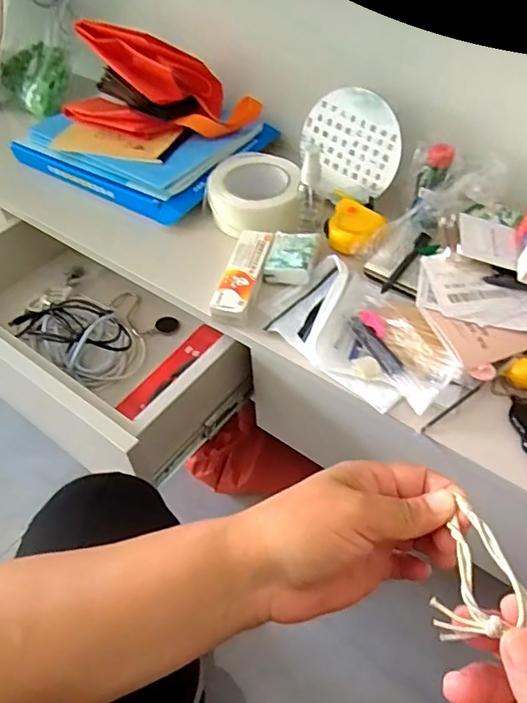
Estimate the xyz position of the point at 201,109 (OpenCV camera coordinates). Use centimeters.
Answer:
(-9.7, -37.9, 85.0)

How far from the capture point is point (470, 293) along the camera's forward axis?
570 millimetres

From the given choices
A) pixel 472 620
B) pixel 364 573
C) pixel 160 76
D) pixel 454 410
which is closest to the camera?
pixel 472 620

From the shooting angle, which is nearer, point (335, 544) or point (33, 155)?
point (335, 544)

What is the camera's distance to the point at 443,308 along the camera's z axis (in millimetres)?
552

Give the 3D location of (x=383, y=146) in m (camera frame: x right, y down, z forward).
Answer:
(0.151, -0.257, 0.679)

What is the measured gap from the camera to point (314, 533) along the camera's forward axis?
10.38 inches

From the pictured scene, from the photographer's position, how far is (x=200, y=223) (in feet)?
2.506

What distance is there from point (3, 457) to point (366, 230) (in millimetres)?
1037

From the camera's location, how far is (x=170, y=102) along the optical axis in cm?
79.8

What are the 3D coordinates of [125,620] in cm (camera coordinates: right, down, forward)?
(-6.9, 13.4, 26.9)

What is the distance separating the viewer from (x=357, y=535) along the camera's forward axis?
0.267 meters

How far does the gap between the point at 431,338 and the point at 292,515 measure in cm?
34.3

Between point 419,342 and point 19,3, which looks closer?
point 419,342

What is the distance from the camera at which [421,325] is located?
1.872ft

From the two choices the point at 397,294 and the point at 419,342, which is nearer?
the point at 419,342

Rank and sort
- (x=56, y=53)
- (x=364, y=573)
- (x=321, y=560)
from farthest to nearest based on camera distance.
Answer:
(x=56, y=53), (x=364, y=573), (x=321, y=560)

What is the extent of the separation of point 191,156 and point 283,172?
0.471ft

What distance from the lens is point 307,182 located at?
63.9cm

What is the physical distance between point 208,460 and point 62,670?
2.096 feet

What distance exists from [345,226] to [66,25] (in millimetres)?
713

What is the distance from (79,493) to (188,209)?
1.440 ft

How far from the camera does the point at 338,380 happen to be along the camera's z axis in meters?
0.560
